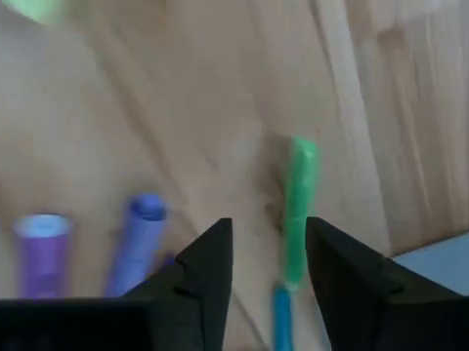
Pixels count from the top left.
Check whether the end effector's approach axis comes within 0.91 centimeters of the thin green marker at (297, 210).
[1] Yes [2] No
2
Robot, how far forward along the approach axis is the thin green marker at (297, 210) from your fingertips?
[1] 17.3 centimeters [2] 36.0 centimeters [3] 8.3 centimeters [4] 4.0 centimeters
4
